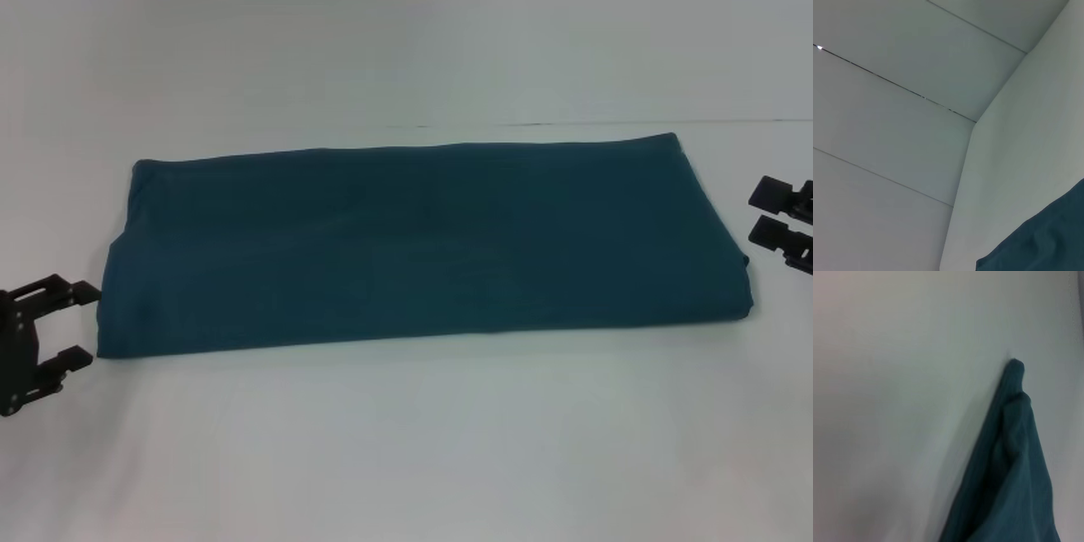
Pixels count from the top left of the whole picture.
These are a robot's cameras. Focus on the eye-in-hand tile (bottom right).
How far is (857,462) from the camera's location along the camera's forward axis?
0.511 feet

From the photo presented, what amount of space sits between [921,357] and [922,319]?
0.024m

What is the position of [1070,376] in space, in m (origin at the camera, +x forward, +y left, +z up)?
(0.719, -0.251, 0.062)

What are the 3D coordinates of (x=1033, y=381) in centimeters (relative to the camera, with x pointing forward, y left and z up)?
(45.2, -11.1, 3.2)

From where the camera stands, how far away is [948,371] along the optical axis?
0.238 metres

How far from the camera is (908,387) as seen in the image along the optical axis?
0.637ft

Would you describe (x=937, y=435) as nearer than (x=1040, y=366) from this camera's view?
Yes

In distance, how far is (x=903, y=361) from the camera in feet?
0.626

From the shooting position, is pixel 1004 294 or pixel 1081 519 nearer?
pixel 1004 294

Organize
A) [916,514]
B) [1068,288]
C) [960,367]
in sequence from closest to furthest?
[916,514], [960,367], [1068,288]

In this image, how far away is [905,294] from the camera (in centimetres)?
19.5

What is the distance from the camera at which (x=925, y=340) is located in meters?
0.212

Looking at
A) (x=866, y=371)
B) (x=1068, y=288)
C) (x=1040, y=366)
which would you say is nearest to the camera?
(x=866, y=371)

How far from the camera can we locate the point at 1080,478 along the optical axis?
79.4 centimetres

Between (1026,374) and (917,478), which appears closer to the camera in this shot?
(917,478)

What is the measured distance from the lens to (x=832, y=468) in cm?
14.2

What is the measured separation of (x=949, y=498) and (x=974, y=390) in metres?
0.091

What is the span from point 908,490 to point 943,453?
45 mm

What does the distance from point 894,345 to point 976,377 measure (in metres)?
0.113

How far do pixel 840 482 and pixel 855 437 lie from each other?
21mm

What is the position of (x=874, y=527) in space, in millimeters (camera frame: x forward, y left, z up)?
(164, 35, -58)

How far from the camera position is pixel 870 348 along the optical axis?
0.546 feet

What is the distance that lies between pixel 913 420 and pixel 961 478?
75 millimetres
